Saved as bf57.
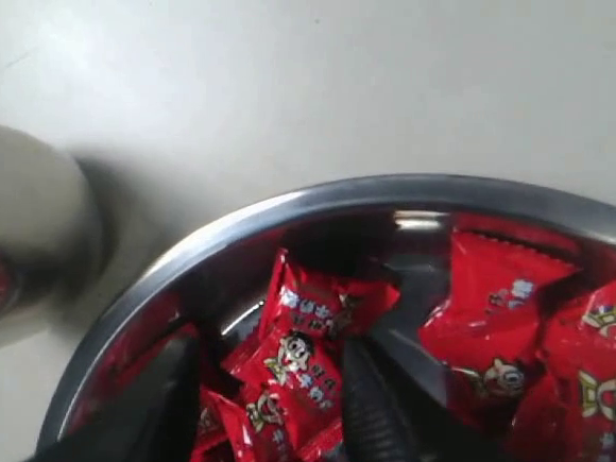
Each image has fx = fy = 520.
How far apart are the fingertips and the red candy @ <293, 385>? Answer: 0.038 m
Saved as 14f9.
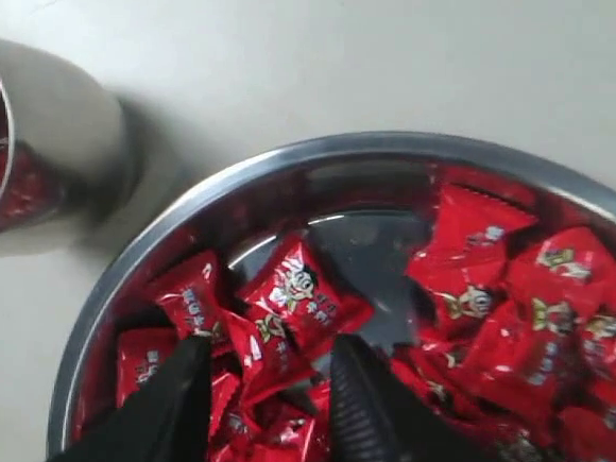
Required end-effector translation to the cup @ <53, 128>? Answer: 0.064 m to the left / 0.046 m up / 0.056 m forward
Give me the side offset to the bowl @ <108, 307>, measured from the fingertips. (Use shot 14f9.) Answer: 0.055 m to the left
